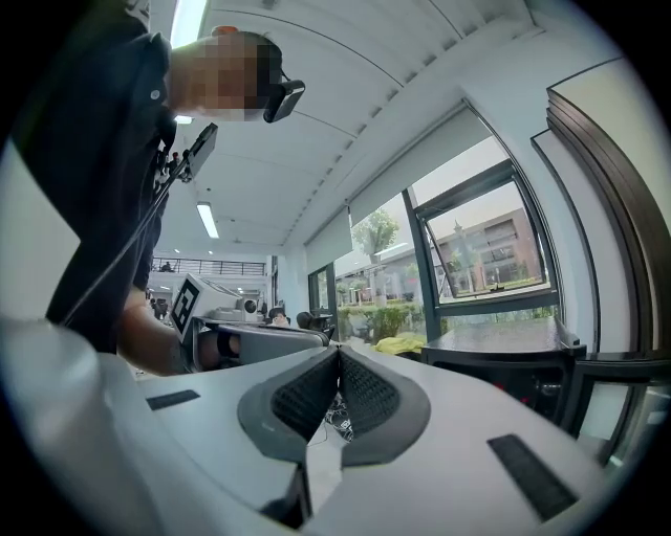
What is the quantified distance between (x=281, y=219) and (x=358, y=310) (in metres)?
2.30

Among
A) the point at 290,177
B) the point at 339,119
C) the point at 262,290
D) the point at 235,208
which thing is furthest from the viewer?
the point at 262,290

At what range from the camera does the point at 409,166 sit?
1.29 metres

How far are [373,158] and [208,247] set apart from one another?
3846mm

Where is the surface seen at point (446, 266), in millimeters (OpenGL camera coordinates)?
(899, 8, -1169)

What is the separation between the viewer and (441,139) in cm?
98.1

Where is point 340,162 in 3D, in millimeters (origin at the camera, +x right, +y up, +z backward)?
(32, 1340, -1812)

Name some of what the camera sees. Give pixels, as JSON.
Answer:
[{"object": "black cabinet", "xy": [504, 360]}]

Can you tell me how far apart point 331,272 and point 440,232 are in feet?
5.86

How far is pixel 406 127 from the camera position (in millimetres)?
1096

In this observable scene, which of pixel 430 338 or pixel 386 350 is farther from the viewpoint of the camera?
pixel 386 350

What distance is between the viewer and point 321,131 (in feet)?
4.58

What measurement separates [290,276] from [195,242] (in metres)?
2.47

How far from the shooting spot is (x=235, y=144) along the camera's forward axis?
1.34m

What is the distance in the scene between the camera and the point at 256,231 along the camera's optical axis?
3.35 metres

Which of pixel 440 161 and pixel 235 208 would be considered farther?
pixel 235 208

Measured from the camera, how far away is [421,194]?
1.29 metres

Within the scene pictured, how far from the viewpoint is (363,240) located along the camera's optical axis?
80.61 inches
